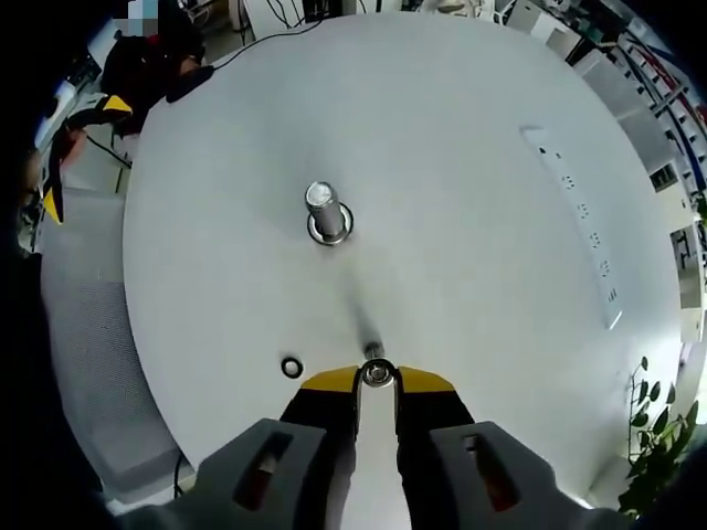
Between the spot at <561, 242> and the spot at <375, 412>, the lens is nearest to the spot at <375, 412>.
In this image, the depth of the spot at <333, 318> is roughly 183 mm.
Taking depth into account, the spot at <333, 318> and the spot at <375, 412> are 88 mm apart.
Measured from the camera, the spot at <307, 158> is 207 mm away.
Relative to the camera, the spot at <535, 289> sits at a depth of 186 mm.
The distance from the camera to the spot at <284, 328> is 181 mm.
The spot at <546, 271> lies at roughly 190 mm from the camera.
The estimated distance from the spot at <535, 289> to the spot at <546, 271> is 27 mm.
